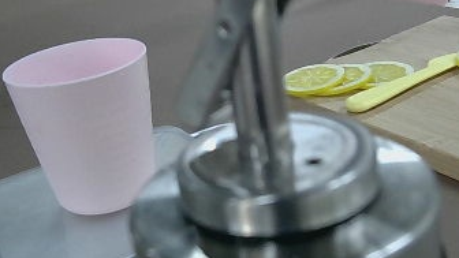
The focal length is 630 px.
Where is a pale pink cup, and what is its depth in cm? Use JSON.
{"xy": [78, 93], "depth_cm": 30.8}
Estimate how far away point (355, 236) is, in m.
0.163
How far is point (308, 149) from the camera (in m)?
0.176
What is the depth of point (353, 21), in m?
0.757
